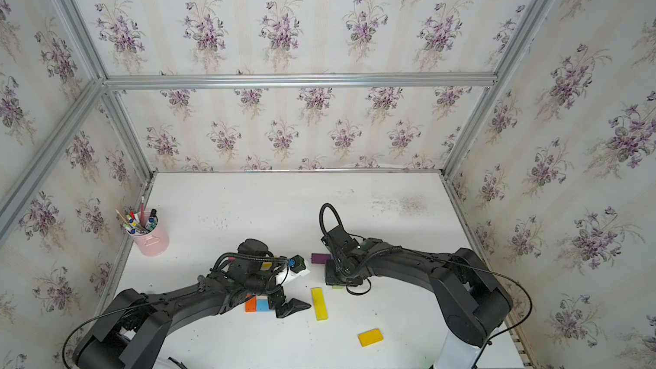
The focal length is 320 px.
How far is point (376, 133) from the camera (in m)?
1.17
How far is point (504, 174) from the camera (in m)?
0.99
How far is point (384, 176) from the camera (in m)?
1.25
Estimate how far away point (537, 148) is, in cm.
86.4
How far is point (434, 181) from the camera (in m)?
1.23
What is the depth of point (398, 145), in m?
1.22
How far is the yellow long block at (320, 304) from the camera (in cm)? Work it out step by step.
Physical span ≈ 9.6 cm
Edge pixels: (317, 287), (323, 321)
Span in pixels = √((323 - 317)² + (321 - 287)²) = 35 px
Depth = focal length · physical span / span in pixels = 320 · 9.6 / 35 = 87.8 cm
